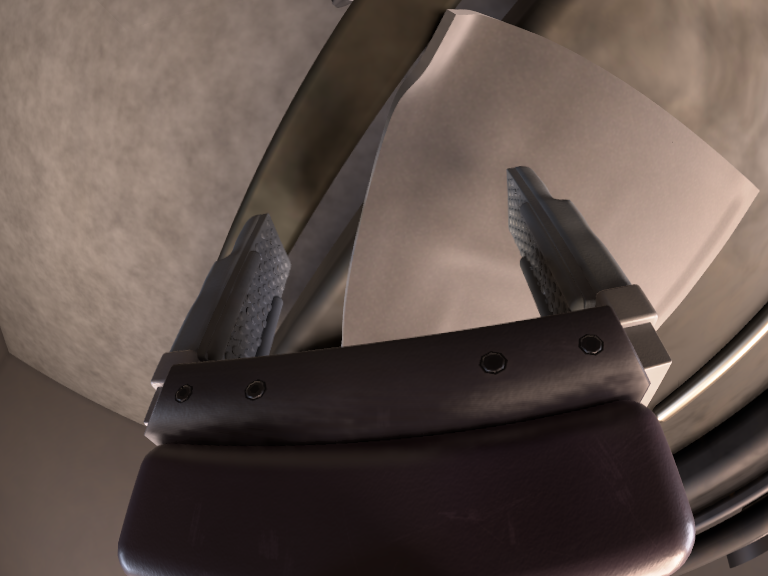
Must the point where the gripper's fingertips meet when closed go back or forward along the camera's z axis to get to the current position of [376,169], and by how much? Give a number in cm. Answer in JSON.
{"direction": "forward", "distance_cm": 2.1}

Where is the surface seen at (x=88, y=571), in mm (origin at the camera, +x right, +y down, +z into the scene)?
(-1661, 1594, 1250)

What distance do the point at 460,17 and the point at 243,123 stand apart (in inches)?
37.54

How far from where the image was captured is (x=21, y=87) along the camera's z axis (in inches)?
28.44

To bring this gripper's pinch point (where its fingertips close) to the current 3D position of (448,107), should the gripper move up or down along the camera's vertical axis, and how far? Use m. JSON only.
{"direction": "up", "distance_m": 0.052}

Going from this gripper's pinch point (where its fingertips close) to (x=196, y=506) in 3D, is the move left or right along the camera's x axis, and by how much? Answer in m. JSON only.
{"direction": "left", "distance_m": 0.033}

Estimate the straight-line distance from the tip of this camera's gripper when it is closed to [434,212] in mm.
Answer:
40

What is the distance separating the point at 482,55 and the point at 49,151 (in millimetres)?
1453

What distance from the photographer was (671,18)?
0.111 metres

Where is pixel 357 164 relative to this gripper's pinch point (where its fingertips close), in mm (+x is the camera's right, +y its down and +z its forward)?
(-74, -307, 845)

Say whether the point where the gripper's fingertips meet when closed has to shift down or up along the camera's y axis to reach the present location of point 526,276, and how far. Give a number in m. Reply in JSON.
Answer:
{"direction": "down", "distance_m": 0.024}

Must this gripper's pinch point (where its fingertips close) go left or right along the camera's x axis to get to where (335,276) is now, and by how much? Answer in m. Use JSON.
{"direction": "left", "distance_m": 0.031}

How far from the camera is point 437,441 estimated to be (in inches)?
2.08

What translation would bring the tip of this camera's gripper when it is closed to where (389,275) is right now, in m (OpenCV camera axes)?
(0.000, 0.021, 0.051)

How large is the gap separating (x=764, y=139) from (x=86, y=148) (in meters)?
1.462

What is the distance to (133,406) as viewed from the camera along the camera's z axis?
192.5 centimetres

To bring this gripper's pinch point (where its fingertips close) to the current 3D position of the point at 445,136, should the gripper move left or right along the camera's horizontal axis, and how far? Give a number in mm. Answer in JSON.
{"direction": "right", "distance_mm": 25}

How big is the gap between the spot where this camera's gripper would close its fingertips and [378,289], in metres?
0.060

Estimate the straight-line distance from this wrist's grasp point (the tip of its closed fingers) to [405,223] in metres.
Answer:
0.038

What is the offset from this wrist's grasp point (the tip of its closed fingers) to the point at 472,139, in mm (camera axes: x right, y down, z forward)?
(37, -39, 8)
